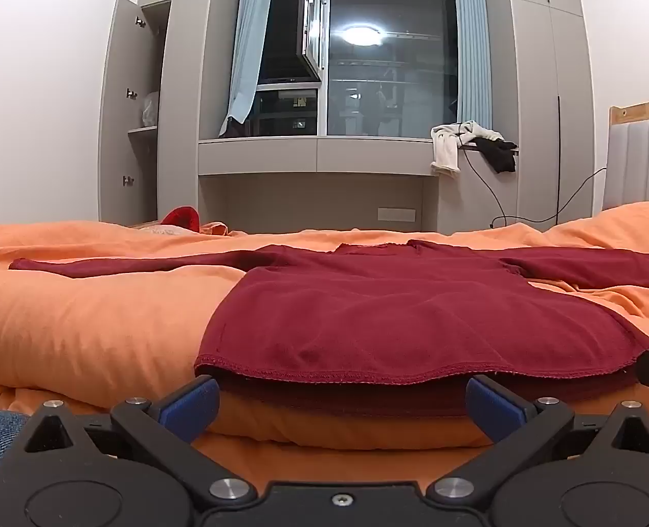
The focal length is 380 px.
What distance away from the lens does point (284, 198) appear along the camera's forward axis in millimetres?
2684

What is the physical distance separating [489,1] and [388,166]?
5.408ft

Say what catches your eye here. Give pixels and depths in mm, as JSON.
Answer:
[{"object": "orange duvet", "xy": [57, 323], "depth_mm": 299}, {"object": "open door", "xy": [126, 108], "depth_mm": 2120}]

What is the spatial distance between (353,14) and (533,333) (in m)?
3.171

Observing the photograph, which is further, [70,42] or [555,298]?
[70,42]

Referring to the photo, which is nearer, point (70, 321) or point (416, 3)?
point (70, 321)

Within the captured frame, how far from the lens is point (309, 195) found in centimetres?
266.6

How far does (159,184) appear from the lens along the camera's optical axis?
7.133 ft

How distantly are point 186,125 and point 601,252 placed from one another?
2194mm

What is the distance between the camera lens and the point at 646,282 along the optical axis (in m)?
0.493

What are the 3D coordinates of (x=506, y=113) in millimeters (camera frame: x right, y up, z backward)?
(1143, 988, -2125)

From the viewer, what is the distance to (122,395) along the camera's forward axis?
27.6cm

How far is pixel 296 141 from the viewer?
6.817 ft

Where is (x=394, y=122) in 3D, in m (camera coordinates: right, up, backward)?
(0.532, 1.113, -2.836)

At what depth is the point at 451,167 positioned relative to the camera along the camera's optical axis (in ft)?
6.312

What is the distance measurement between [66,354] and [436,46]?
3.271 m

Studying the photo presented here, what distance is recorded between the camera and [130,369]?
27.8 centimetres

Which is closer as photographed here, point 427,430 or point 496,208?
point 427,430
